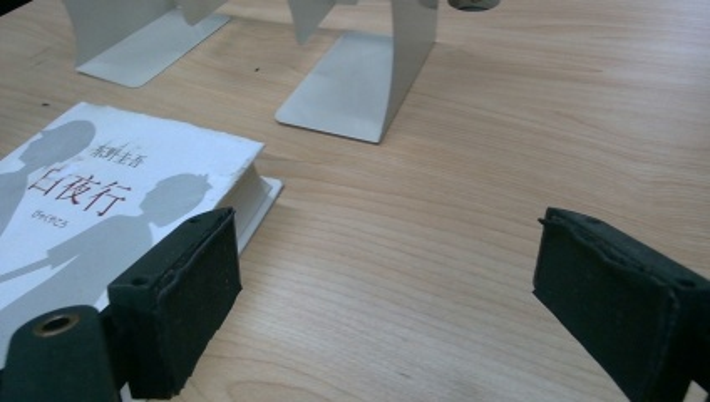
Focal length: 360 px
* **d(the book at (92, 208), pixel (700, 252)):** 0.288 metres
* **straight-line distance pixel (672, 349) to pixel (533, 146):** 0.179 metres
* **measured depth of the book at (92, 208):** 0.169 metres
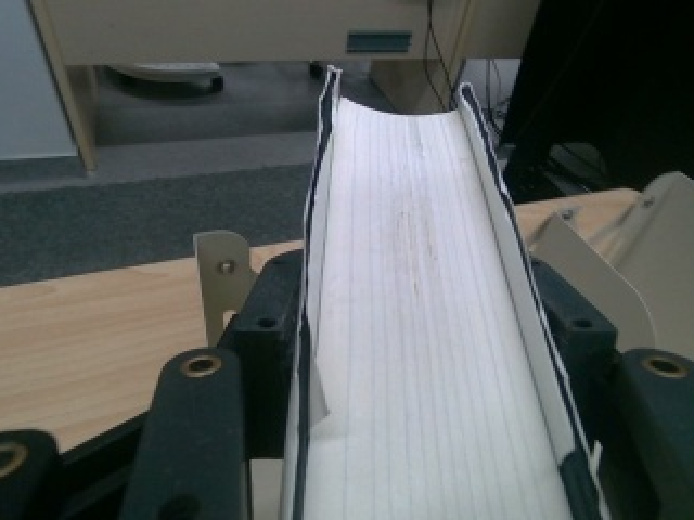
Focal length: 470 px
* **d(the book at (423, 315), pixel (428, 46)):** 1.553 metres
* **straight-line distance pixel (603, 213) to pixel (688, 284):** 0.281 metres
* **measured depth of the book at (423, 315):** 0.083 metres
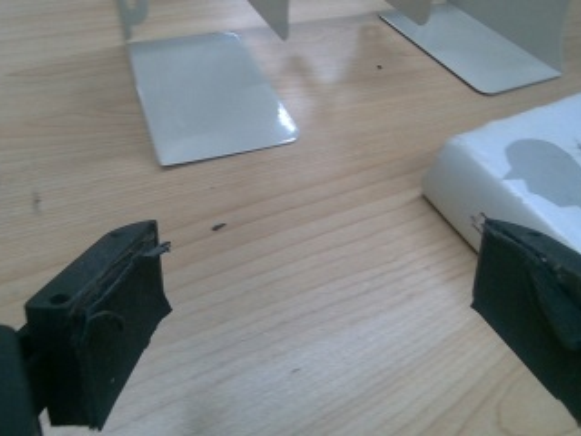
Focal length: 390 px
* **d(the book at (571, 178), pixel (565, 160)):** 0.012 metres
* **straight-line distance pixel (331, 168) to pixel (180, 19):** 0.191 metres
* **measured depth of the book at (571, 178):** 0.175 metres
